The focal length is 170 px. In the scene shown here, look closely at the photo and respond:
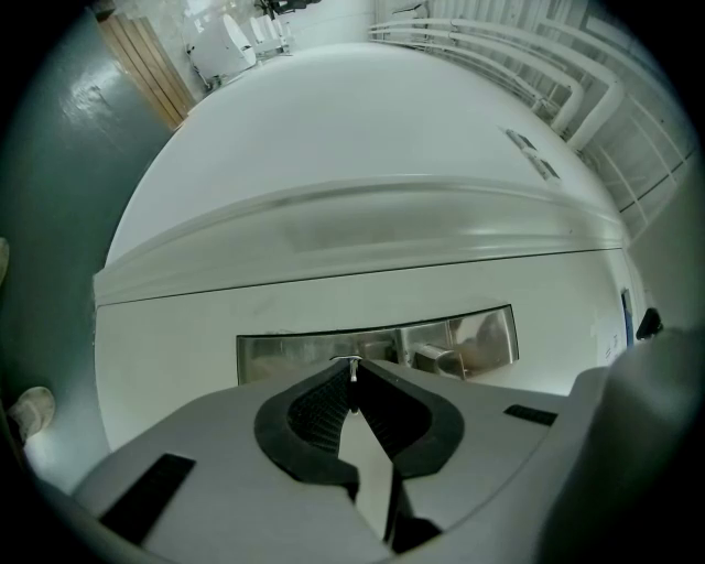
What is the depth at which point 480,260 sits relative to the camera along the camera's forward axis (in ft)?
0.57

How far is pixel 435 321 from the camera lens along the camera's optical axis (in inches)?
6.10

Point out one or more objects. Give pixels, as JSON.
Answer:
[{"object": "key", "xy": [353, 371]}]

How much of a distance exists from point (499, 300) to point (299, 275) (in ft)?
0.78

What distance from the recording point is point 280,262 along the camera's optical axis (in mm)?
180

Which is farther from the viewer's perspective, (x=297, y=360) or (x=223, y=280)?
(x=223, y=280)

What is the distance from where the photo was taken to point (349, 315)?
164mm

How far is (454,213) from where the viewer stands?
6.86 inches

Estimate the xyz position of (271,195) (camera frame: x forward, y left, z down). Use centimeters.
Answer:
(18.3, 10.0, -10.5)

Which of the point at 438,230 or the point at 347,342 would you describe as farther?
the point at 438,230

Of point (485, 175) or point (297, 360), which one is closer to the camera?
point (297, 360)

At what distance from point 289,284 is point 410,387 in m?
0.15

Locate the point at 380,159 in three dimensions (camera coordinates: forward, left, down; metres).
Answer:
(0.210, -0.042, -0.177)

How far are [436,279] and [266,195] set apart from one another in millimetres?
228

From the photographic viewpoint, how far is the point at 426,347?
0.14m

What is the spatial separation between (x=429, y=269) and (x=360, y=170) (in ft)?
0.52

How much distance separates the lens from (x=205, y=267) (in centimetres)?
18.3

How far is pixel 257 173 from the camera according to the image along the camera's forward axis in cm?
21.8
